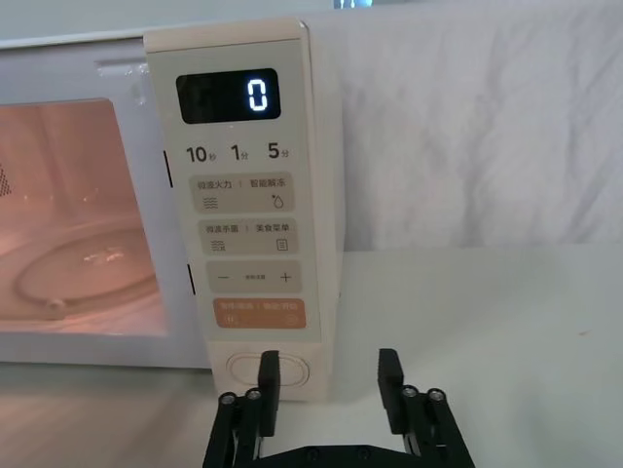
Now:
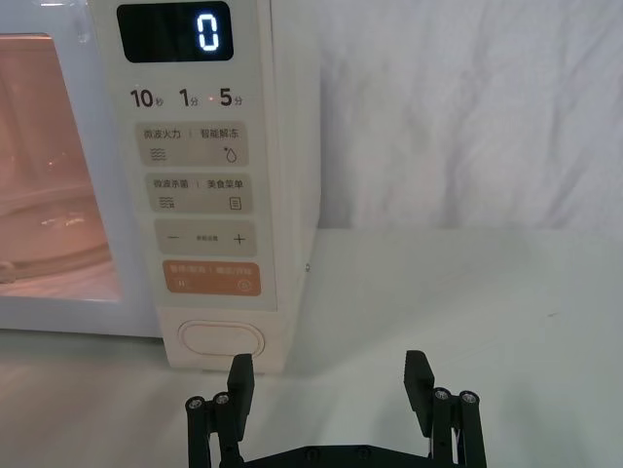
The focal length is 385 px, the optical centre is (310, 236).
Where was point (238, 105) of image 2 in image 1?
[285, 157]
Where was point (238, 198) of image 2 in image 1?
[284, 240]
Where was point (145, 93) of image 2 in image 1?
[200, 149]
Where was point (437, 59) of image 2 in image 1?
[452, 85]
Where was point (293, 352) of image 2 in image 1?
[332, 378]
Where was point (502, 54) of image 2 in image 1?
[516, 76]
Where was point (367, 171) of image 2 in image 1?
[388, 193]
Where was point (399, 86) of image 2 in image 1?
[416, 111]
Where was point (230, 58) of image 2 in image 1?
[277, 116]
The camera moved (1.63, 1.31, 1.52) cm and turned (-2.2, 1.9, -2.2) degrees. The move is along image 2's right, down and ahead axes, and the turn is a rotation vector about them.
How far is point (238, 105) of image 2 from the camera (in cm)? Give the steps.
Match in image 1: (285, 157)
Lens distortion: small
Corrected for the turn = (285, 157) rotated by (2.2, -1.9, 2.2) degrees = (275, 140)
Parallax in x = 275 - 238 = 37 px
Pixels from centre = 275 - 310 = -35 px
Depth = (focal length · move right - pixels from centre · move ahead) / parallax = (385 · 1.63 - (-35) · 1.52) / 37 = (627.55 - (-53.2)) / 37 = 680.75 / 37 = 18.4 cm
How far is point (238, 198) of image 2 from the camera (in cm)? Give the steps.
Match in image 1: (284, 240)
Lens distortion: small
Corrected for the turn = (284, 240) rotated by (2.2, -1.9, 2.2) degrees = (271, 224)
Parallax in x = 271 - 238 = 33 px
Pixels from centre = 271 - 310 = -39 px
Depth = (focal length · move right - pixels from centre · move ahead) / parallax = (385 · 1.63 - (-39) · 1.52) / 33 = (627.55 - (-59.28)) / 33 = 686.83 / 33 = 20.8 cm
